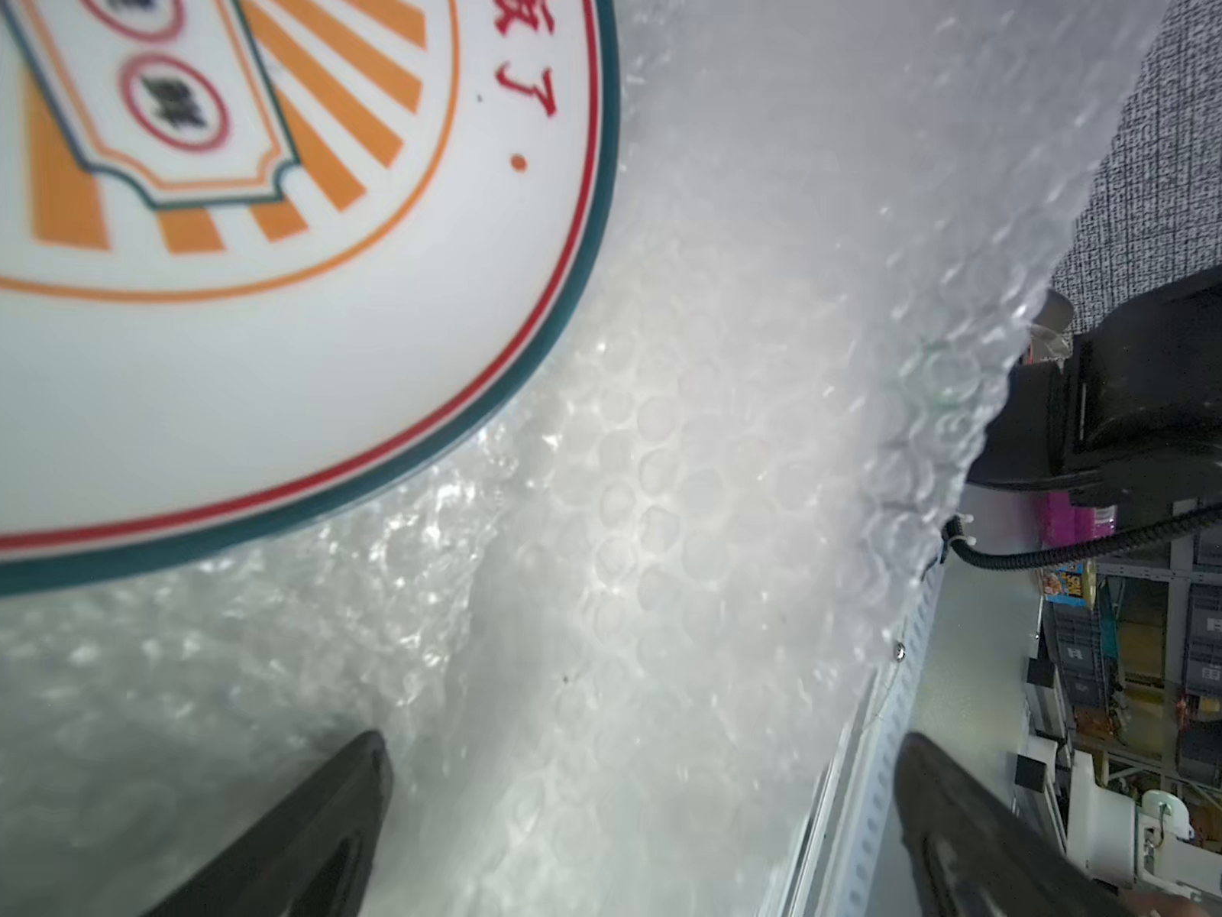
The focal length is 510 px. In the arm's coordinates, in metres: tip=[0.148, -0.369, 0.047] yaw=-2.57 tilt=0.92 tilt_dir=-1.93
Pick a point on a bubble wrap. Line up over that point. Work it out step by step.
Bubble wrap: at (521, 660)
Going straight down, the gripper lands at: (538, 708)
Gap right in the picture ≈ -0.004 m
Gap up in the picture ≈ 0.011 m
Picture right, in the arm's axes = (cos(yaw), sin(yaw)) = (cos(-2.57), sin(-2.57)) = (-0.841, -0.541)
Picture up, in the arm's axes = (-sin(yaw), cos(yaw)) = (0.541, -0.841)
Move = gap right × picture right + gap up × picture up = -0.004 × (-0.841, -0.541) + 0.011 × (0.541, -0.841) = (0.009, -0.007) m
Target = tip + move = (0.148, -0.369) + (0.009, -0.007) = (0.157, -0.376) m
Distance to move = √(0.009² + (-0.007)²) = 0.011 m
Lined up before moving (within 0.02 m)? 0.011 < 0.02, so yes
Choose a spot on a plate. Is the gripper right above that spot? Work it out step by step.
Plate: at (241, 224)
Going straight down, the gripper lands at: (538, 708)
Gap right in the picture ≈ -0.055 m
Gap up in the picture ≈ 0.083 m
Picture right, in the arm's axes = (cos(yaw), sin(yaw)) = (cos(-2.57), sin(-2.57)) = (-0.841, -0.541)
Picture up, in the arm's axes = (-sin(yaw), cos(yaw)) = (0.541, -0.841)
Move = gap right × picture right + gap up × picture up = -0.055 × (-0.841, -0.541) + 0.083 × (0.541, -0.841) = (0.091, -0.040) m
Target = tip + move = (0.148, -0.369) + (0.091, -0.040) = (0.239, -0.409) m
Distance to move = √(0.091² + (-0.040)²) = 0.099 m
Lined up (within 0.02 m)? 0.099 ≥ 0.02, so no
